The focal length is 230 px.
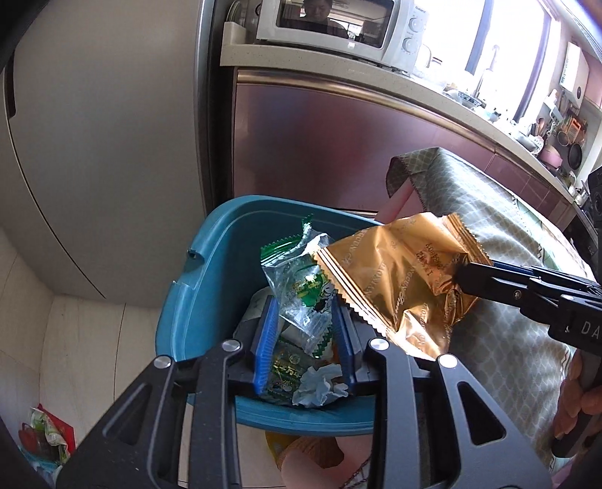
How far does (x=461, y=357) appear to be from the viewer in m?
0.10

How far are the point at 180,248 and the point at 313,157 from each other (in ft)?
1.23

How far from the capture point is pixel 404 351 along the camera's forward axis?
0.238ft

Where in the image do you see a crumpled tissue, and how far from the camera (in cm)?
(320,383), 21.2 cm

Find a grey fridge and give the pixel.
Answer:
(98, 150)

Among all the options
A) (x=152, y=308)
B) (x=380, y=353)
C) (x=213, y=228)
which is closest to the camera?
(x=380, y=353)

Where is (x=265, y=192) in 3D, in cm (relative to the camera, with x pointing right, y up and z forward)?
(-9.0, 11.9, 53.4)

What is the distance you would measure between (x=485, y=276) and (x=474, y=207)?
13.5 cm

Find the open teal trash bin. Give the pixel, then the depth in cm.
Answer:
(199, 285), 16.1 cm

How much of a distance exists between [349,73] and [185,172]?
343mm

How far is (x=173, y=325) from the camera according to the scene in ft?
0.42

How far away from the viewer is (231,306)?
0.25 m

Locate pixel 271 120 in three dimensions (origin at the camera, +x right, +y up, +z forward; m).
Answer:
(-0.061, 0.232, 0.395)

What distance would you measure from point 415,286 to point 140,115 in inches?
16.09

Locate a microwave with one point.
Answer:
(338, 26)

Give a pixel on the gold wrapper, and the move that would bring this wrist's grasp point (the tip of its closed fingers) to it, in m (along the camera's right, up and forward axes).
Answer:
[398, 278], offset (0.051, 0.016, -0.014)

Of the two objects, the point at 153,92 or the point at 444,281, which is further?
the point at 153,92

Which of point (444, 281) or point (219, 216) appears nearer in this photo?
point (444, 281)

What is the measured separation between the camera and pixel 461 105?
0.38 m

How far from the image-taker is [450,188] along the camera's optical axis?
0.733ft

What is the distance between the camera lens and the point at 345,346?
0.08 metres

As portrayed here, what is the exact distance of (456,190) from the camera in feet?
0.71

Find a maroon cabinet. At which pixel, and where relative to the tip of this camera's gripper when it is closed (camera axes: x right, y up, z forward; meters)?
(320, 150), offset (0.035, 0.230, 0.330)
